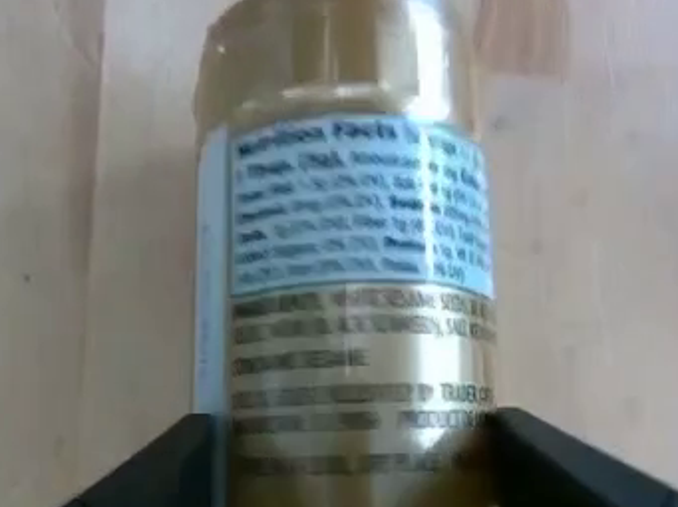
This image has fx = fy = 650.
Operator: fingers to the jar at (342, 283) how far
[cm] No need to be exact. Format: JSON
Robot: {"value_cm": 3}
